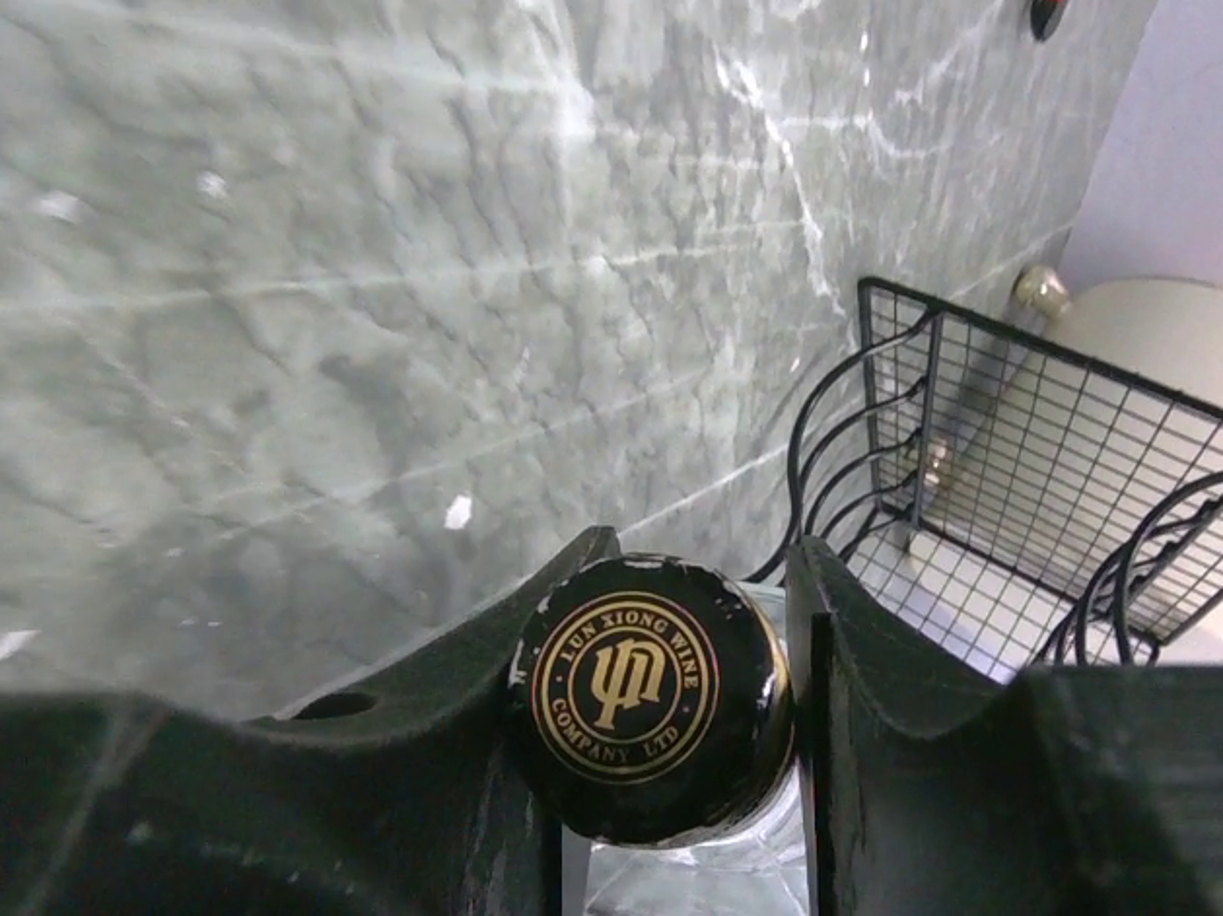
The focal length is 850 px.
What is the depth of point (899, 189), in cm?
26.6
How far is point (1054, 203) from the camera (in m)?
0.472
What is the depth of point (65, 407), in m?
0.091
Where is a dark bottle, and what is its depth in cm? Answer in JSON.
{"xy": [650, 671], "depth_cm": 8.9}
